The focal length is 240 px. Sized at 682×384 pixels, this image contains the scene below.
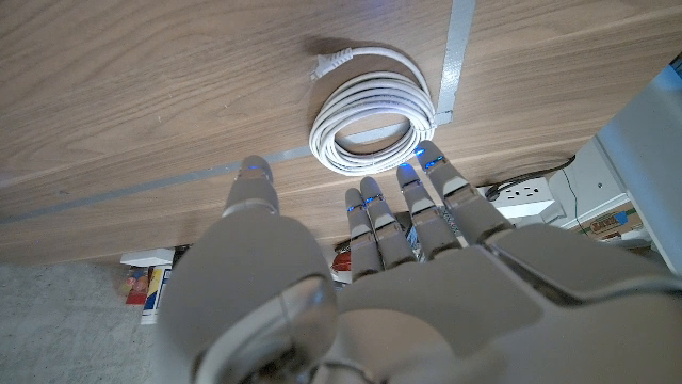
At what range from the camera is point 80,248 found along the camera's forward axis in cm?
64.4

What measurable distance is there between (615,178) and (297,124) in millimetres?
1517

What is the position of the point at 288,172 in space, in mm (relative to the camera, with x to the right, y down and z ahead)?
(-86, -47, 378)

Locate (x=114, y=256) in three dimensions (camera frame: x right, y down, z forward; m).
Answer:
(-0.744, 0.158, 0.771)

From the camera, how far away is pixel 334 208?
0.511m

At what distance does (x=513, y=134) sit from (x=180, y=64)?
40.0 cm

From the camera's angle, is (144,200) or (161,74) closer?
(161,74)

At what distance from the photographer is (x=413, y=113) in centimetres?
24.1

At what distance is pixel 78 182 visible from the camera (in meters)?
0.369

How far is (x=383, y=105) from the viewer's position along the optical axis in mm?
227

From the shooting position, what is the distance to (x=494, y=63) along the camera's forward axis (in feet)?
0.758

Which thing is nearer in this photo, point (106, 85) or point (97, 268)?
point (106, 85)

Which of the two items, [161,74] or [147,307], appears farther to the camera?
[147,307]

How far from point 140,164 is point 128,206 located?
0.167m

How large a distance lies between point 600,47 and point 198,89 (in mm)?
389

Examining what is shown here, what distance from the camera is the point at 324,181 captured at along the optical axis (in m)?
0.408

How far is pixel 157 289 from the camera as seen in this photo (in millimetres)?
955
